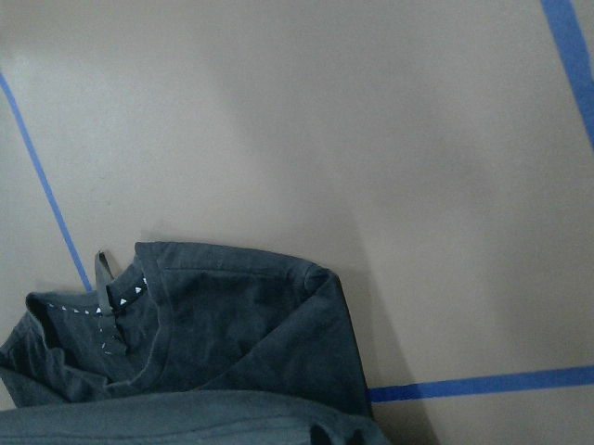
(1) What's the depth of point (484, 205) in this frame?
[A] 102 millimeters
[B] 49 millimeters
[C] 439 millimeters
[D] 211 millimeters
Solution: [D]
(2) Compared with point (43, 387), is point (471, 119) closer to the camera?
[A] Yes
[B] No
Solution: [A]
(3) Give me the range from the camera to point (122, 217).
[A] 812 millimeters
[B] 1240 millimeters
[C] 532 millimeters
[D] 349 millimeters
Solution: [D]
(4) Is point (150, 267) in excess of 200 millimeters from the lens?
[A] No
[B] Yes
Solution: [B]
